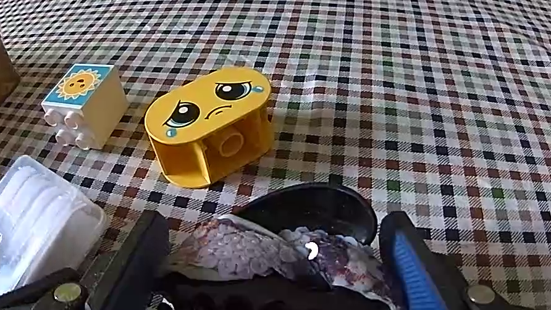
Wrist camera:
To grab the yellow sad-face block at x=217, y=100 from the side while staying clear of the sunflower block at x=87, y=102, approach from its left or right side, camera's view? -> Right.
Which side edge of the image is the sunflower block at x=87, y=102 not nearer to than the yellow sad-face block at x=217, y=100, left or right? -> Right.
